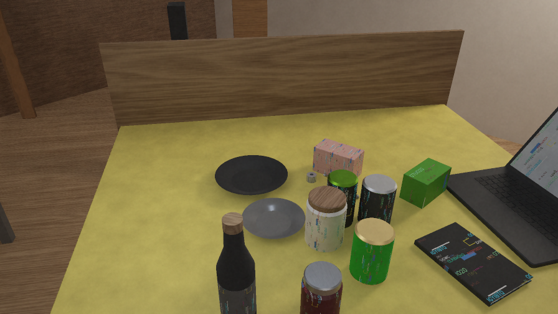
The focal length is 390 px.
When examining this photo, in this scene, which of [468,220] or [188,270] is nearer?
[188,270]

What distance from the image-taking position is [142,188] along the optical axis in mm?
1020

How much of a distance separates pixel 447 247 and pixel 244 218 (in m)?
0.44

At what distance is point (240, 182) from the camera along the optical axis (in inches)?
40.93

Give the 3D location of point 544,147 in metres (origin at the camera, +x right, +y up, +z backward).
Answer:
(0.693, 0.025, -1.031)

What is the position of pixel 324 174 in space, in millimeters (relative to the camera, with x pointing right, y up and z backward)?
(123, -47, -1072)

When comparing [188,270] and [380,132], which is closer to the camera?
[188,270]

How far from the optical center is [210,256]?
0.81 metres

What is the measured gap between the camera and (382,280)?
75.1cm

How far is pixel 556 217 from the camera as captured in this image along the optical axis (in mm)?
911

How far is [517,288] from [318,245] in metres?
0.38

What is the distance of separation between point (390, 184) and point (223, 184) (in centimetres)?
41.3

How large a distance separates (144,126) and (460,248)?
3.334ft

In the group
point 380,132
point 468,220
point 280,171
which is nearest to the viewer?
point 468,220

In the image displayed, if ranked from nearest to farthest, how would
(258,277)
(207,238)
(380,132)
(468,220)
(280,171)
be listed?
(258,277), (207,238), (468,220), (280,171), (380,132)

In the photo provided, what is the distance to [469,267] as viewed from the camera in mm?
778

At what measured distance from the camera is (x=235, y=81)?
131.6 cm

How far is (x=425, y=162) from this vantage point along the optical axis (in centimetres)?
100.1

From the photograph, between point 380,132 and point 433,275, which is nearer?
point 433,275

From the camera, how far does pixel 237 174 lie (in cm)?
107.0

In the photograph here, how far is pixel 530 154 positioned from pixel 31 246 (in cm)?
229.9

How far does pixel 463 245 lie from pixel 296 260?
1.168 ft

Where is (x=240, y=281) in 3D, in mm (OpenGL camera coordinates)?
(-58, -185, -587)
